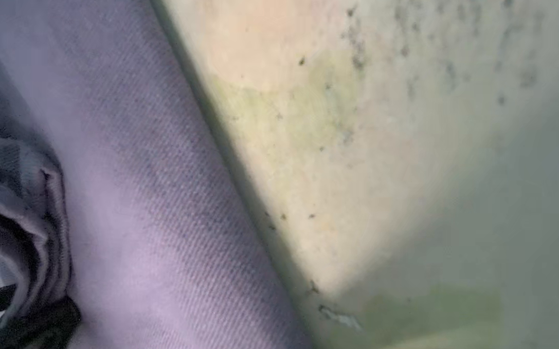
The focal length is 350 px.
Prompt: Give the 3D distance separating the point at <494, 201> and the point at <311, 217>. Use a full sentence.
Response: The straight-line distance between the point at <494, 201> and the point at <311, 217> is 1.6 inches.

Prompt: Would you say the point at <494, 201> is behind the point at <201, 78>, depth-wise, from the camera's view?
Response: No.

Prompt: how much further back is the point at <38, 177> compared to the point at <254, 317>
Use a full sentence.
Response: The distance from the camera to the point at <38, 177> minus the distance to the point at <254, 317> comes out to 1.5 inches.

